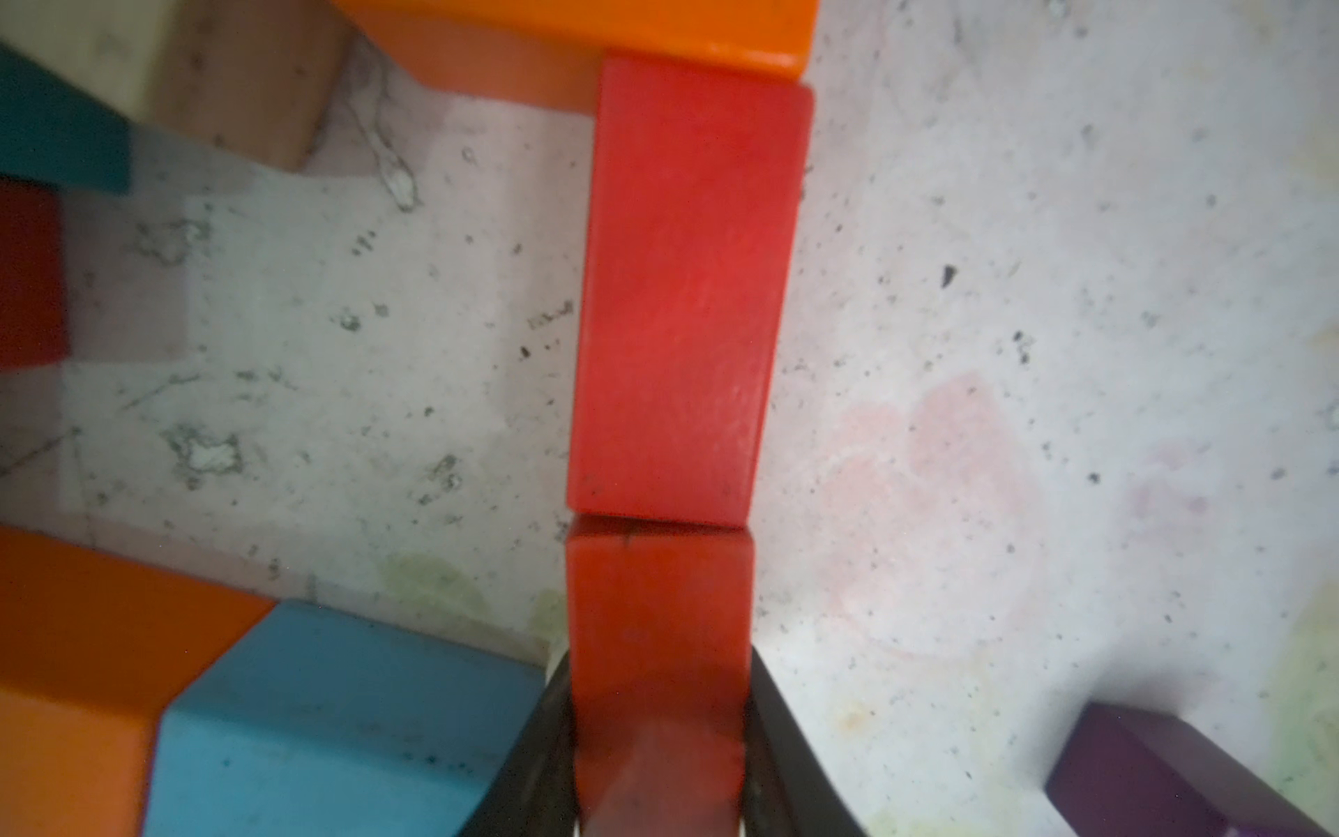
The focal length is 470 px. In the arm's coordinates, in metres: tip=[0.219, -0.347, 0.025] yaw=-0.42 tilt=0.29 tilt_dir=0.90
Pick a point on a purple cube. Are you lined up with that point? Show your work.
Purple cube: pixel (1141, 777)
Going straight down, the gripper lands at: (661, 674)
Error right in the image ≈ 0.110 m
Error up in the image ≈ -0.031 m
Image right, in the arm's axes = (cos(yaw), sin(yaw)) = (cos(-0.42), sin(-0.42)) = (0.913, -0.408)
Image up, in the arm's axes = (-sin(yaw), cos(yaw)) = (0.408, 0.913)
Move = error right * image right + error up * image up = 0.110 * (0.913, -0.408) + (-0.031) * (0.408, 0.913) = (0.088, -0.073) m
New position = tip + move = (0.219, -0.347) + (0.088, -0.073) = (0.307, -0.420) m
Length of the move = sqrt(0.088^2 + (-0.073)^2) = 0.114 m
Lined up (within 0.02 m)? 0.114 >= 0.02, so no
